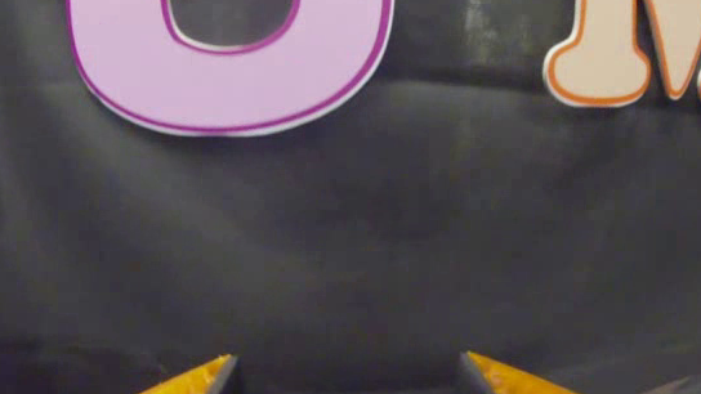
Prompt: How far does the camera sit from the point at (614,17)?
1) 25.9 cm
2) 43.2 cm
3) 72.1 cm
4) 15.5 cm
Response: 1

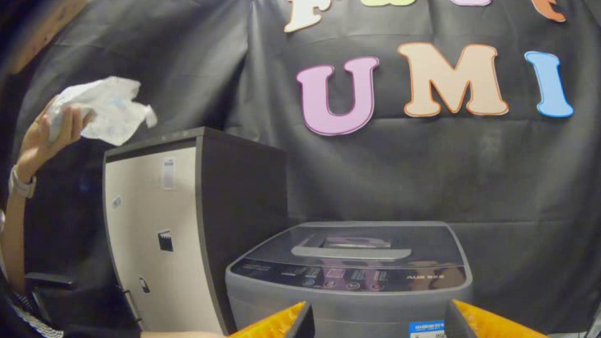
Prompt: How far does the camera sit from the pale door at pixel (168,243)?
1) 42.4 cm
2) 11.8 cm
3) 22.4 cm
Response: 1

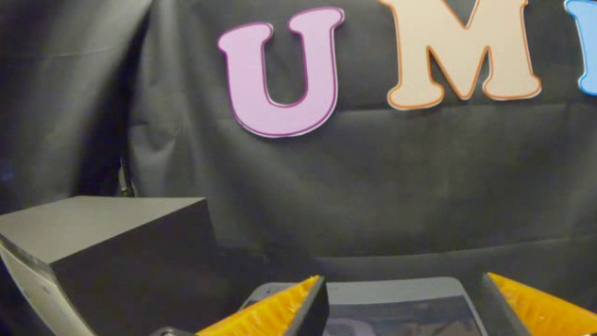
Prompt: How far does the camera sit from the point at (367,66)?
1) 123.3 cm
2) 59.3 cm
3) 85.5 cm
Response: 2

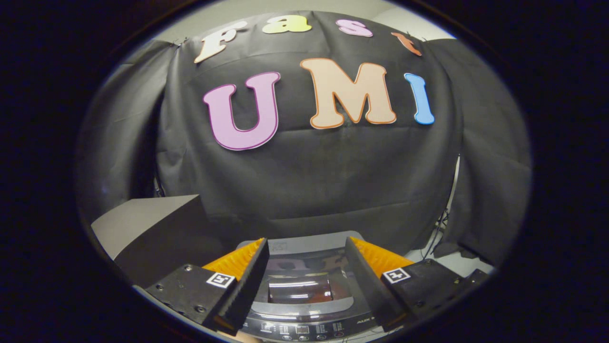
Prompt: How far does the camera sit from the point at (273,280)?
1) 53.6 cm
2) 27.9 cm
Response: 2

